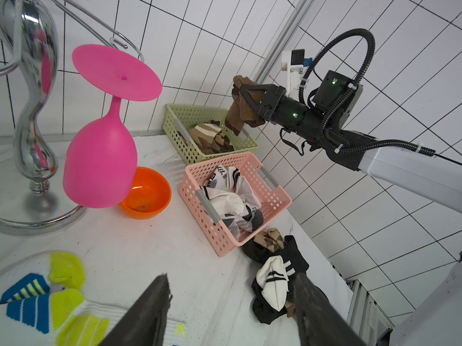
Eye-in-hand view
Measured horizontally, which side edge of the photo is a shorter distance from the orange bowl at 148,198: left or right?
Left
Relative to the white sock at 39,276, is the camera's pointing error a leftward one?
No
